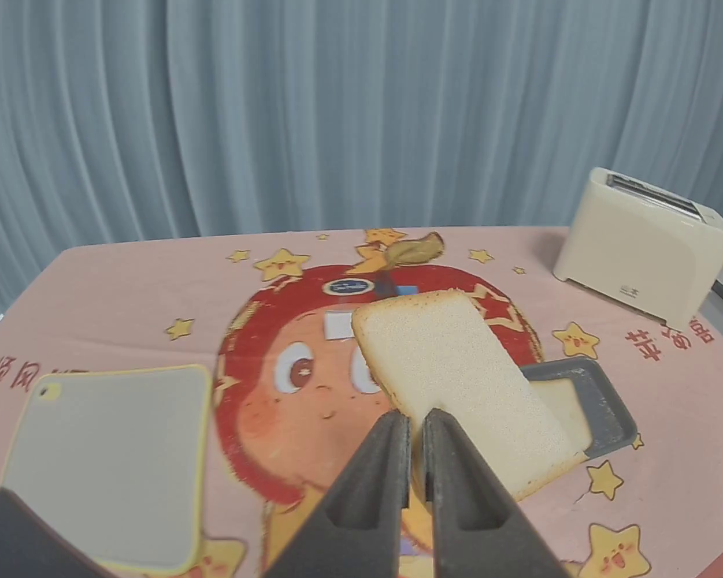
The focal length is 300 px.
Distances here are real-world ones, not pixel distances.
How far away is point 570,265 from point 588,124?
88.8 centimetres

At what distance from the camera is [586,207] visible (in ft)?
1.06

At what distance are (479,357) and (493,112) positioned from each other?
1.00 meters

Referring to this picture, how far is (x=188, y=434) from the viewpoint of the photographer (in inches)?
9.68

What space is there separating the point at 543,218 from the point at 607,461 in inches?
44.28

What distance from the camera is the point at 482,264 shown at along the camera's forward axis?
1.443 ft

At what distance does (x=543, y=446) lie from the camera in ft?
0.26

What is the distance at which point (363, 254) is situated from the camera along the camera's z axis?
0.47 meters

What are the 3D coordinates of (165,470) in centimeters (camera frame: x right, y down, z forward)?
(-17.0, 15.4, 21.8)

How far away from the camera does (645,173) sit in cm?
90.4

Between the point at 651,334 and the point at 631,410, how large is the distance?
150 mm

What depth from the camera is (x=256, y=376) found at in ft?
0.98

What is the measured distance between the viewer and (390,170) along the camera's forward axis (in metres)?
0.95

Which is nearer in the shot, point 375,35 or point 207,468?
point 207,468

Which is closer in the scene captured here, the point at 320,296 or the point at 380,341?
the point at 380,341

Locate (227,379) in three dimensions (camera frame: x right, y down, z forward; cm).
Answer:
(-13.7, 9.2, 29.7)

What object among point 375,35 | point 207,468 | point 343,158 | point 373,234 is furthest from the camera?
point 343,158

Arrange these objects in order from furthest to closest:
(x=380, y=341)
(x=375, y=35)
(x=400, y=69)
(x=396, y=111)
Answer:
(x=396, y=111)
(x=400, y=69)
(x=375, y=35)
(x=380, y=341)

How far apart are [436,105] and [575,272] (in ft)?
2.29

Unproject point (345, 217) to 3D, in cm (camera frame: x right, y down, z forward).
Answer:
(-6.1, -25.3, 106.6)

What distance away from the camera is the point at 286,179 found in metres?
0.99

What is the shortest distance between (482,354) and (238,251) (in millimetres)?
473

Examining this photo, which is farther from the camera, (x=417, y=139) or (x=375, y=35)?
(x=417, y=139)
